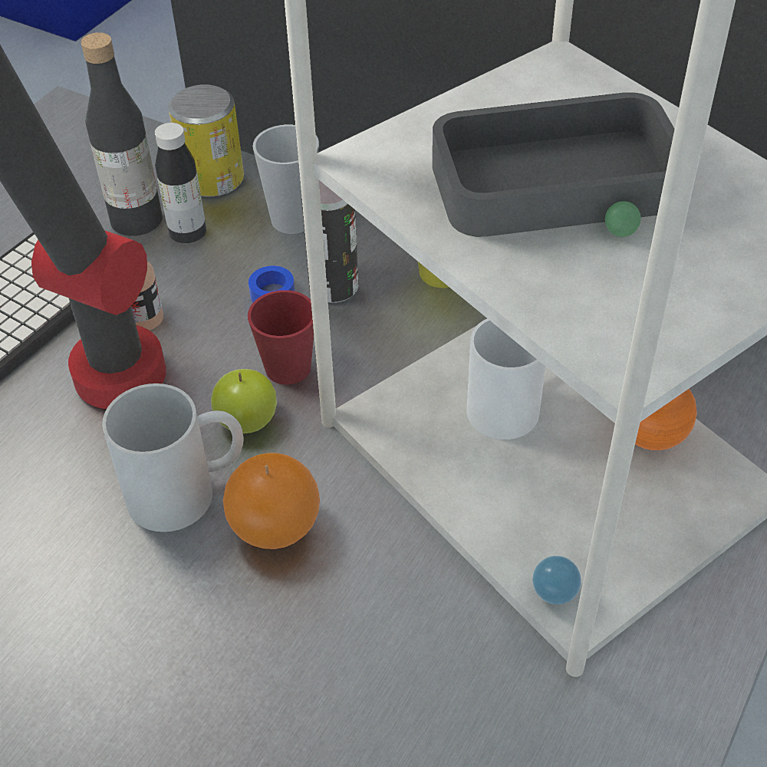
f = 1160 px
What depth would a depth sensor at the camera report for the mug located at (171, 471), in centimetres?
About 98.2 cm from the camera.
What depth would a depth sensor at the camera report for the point at (563, 425), in centimetres?
About 109.9 cm from the camera.
What depth would a depth sensor at the camera report for the bottle located at (119, 143), in centimetres?
About 122.2 cm from the camera.
What depth would a depth sensor at the camera report for the point at (625, 528), in centimetres?
About 101.8 cm from the camera.
What depth would a depth sensor at the camera report for the cup located at (283, 320), in centimetres?
About 115.9 cm from the camera.
What depth would a depth sensor at the camera report for the point at (715, 534), in centimetres?
About 101.2 cm from the camera.
the point at (249, 280) or the point at (495, 522) nearer to camera
Closer: the point at (495, 522)
dist the point at (563, 425) to the bottle located at (119, 143), in centimetres?
Looks like 55.1 cm.
